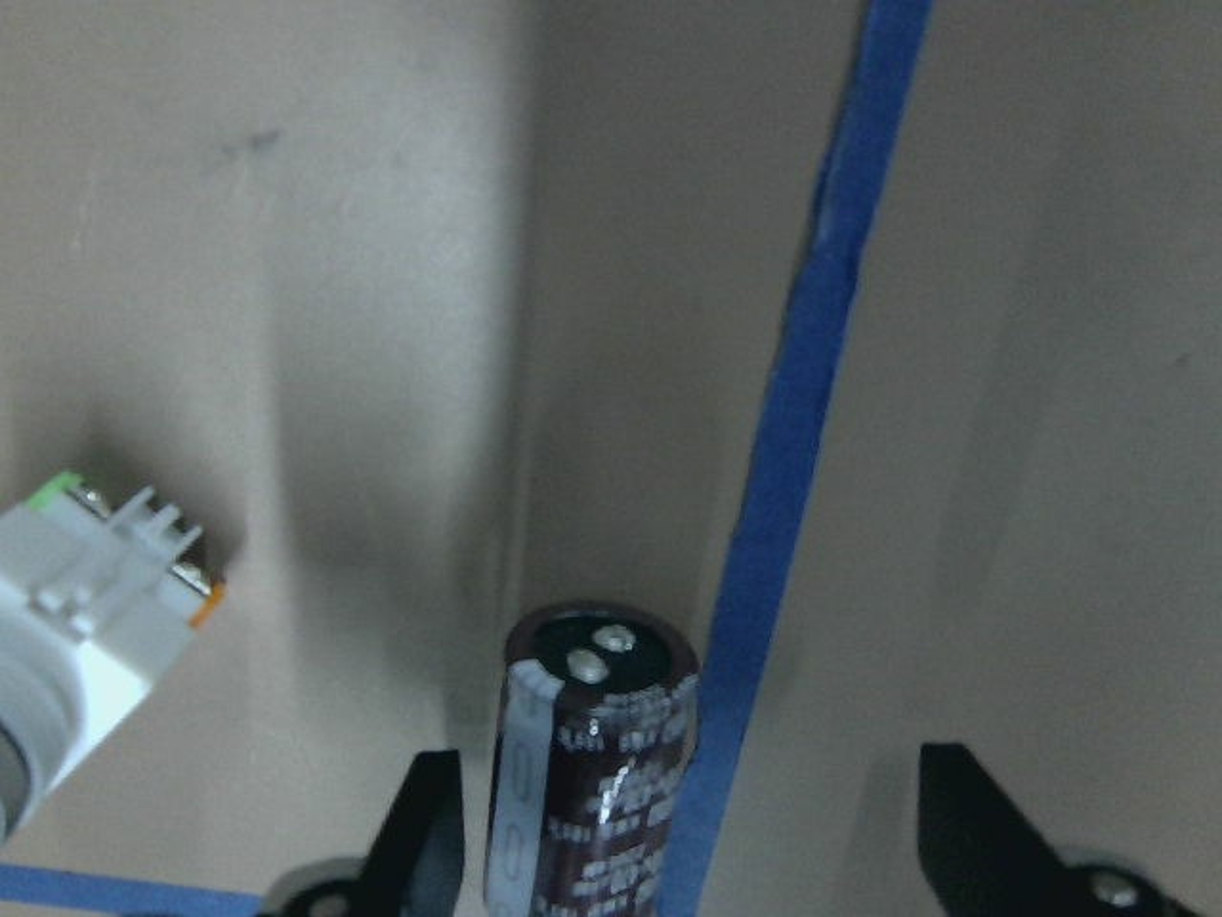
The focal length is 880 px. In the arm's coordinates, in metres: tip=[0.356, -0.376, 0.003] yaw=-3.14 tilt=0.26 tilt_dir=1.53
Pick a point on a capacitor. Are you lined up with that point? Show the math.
Capacitor: pixel (590, 765)
Where the gripper would land: (682, 757)
Error right in the picture ≈ -0.015 m
Error up in the picture ≈ 0.023 m
Picture right, in the arm's axes = (cos(yaw), sin(yaw)) = (cos(-3.14), sin(-3.14)) = (-1.000, -0.002)
Picture up, in the arm's axes = (-sin(yaw), cos(yaw)) = (0.002, -1.000)
Move = error right * picture right + error up * picture up = -0.015 * (-1.000, -0.002) + 0.023 * (0.002, -1.000) = (0.015, -0.023) m
New position = tip + move = (0.356, -0.376) + (0.015, -0.023) = (0.371, -0.399) m
Length of the move = sqrt(0.015^2 + (-0.023)^2) = 0.027 m
Lined up (within 0.02 m)? 0.027 >= 0.02, so no
